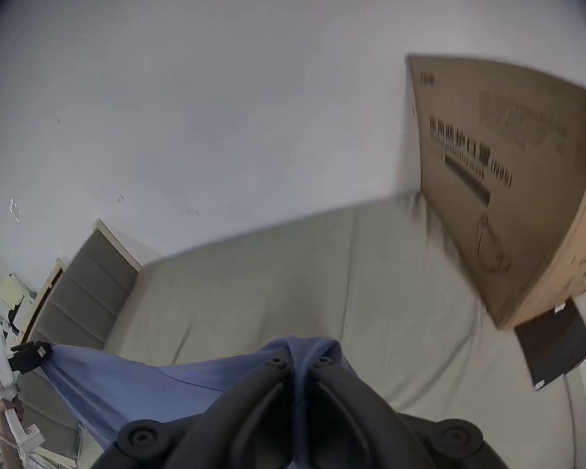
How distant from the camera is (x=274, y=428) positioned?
0.208 ft

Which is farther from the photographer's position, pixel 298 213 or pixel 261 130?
pixel 298 213

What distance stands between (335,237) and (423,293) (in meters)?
0.341

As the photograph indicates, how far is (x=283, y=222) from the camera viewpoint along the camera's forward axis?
2.947ft

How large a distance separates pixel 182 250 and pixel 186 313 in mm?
434

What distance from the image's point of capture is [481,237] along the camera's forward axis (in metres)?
0.399

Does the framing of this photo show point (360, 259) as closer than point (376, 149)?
Yes

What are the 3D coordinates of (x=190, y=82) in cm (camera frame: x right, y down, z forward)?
(-32.9, -50.0, 56.3)

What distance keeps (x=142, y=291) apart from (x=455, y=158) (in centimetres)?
132.8

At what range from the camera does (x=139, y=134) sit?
0.657 meters

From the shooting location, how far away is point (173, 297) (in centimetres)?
77.8

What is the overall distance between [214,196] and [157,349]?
0.612 meters

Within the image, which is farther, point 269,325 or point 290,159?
point 290,159

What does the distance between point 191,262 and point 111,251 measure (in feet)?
1.713

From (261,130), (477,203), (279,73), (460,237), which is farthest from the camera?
(261,130)

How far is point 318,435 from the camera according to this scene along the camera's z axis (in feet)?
0.227

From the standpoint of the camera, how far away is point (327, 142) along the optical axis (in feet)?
2.299

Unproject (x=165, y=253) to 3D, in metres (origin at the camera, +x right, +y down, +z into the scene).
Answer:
(-0.679, 0.089, 1.046)

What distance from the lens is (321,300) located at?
1.831 ft

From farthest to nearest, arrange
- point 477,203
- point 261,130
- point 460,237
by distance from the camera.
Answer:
1. point 261,130
2. point 460,237
3. point 477,203

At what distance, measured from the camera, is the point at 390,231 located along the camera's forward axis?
662 mm

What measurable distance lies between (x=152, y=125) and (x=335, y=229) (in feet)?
2.520

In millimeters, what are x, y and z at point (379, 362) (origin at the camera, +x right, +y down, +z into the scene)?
(182, 265, 386)
